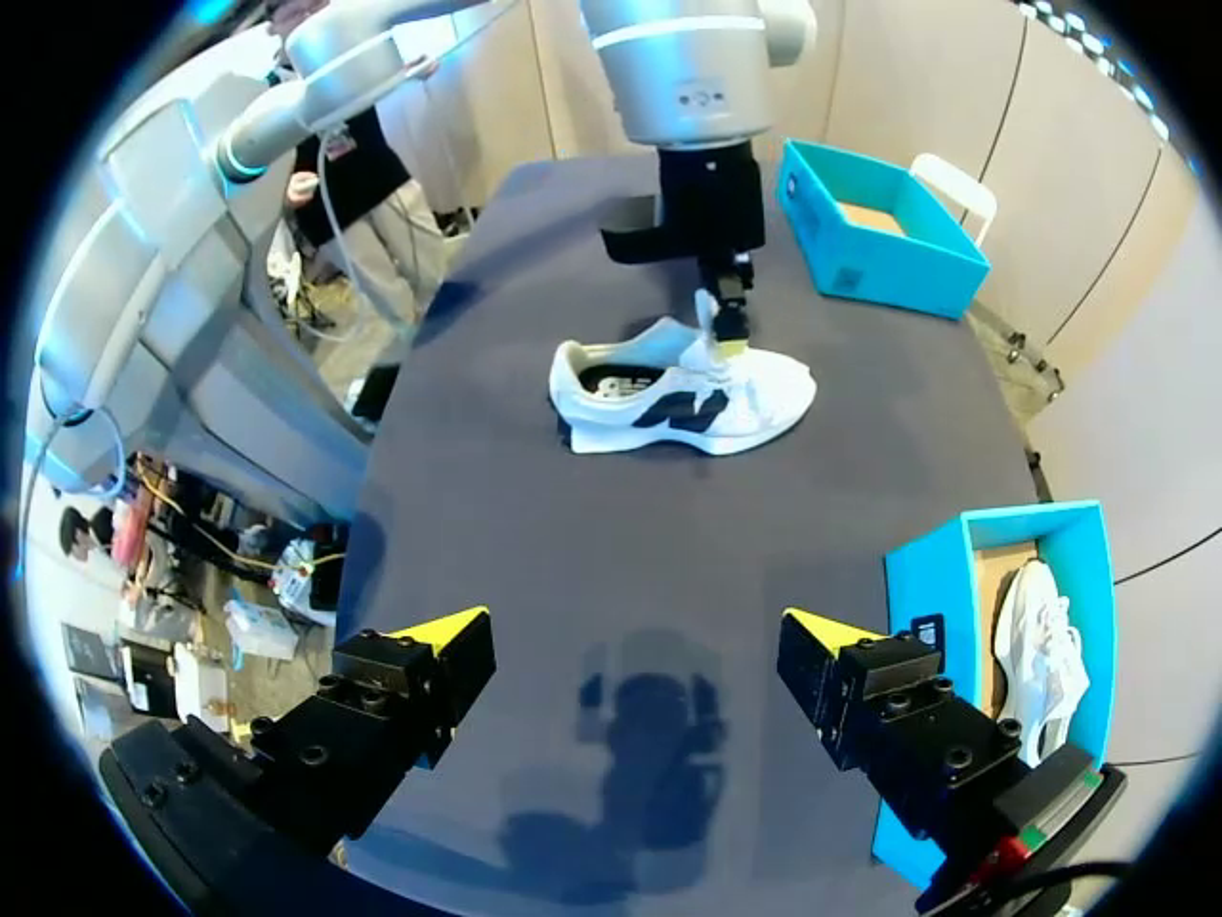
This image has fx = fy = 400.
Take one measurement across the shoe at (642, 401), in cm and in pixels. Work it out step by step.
Actual span ≈ 24.4 cm
Endpoints: (567, 430), (771, 352)
Span in the image = √((771 − 567)² + (430 − 352)²) = 218 px
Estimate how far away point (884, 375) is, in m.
0.478
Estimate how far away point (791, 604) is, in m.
0.368
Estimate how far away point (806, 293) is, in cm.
54.6
